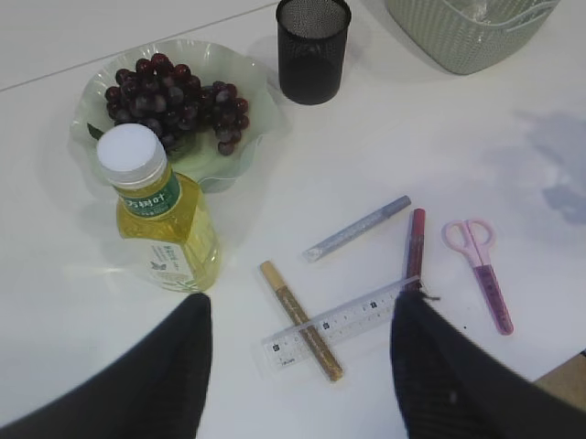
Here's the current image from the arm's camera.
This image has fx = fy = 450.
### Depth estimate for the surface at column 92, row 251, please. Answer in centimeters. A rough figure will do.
47 cm

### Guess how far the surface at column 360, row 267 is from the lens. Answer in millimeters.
462 mm

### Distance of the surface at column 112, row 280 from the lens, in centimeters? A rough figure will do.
46 cm

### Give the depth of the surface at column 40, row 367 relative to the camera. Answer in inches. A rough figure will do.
16 in

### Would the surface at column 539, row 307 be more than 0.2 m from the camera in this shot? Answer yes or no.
yes

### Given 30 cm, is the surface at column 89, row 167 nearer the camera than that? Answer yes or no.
no

